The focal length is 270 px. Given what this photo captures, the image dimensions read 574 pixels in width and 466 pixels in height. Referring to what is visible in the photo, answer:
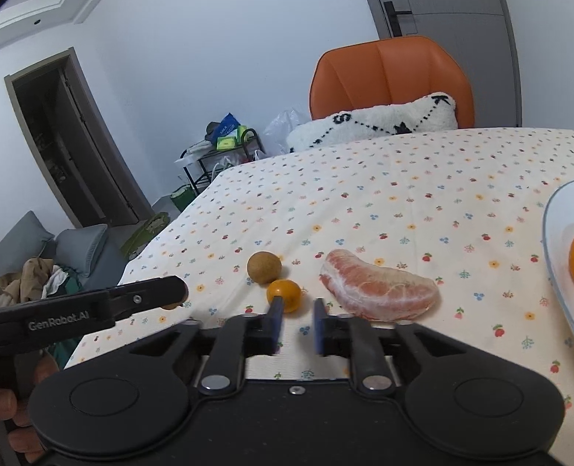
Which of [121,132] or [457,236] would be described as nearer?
[457,236]

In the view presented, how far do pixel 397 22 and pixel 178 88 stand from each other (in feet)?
5.456

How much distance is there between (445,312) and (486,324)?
2.8 centimetres

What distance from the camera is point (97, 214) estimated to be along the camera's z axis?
273.6cm

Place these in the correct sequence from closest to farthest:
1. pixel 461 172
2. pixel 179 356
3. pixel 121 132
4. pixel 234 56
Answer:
pixel 179 356 < pixel 461 172 < pixel 234 56 < pixel 121 132

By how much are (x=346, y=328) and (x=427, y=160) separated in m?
0.284

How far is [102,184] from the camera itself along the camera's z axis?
7.977ft

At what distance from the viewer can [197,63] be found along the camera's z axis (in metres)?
1.690

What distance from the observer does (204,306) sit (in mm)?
226

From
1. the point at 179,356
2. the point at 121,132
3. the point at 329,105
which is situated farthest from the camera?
the point at 121,132

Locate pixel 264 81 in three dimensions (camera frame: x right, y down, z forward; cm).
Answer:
(-15.9, -103.8, 168.1)

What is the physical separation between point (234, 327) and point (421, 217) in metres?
0.197

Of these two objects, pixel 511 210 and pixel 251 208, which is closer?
pixel 511 210

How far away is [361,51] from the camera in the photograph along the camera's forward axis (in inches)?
27.22

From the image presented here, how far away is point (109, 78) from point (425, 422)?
2.970m

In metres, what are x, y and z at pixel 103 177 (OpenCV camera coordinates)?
(-1.914, -0.583, 2.353)

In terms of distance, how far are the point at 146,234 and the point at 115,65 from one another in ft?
5.451

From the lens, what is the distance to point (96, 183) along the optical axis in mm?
2450

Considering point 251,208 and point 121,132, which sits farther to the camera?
point 121,132

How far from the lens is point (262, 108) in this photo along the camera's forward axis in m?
1.820

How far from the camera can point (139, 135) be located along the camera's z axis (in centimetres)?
226.2

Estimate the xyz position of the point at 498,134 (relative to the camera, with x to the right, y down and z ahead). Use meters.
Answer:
(0.308, -0.147, 0.296)

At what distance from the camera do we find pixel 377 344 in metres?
0.074
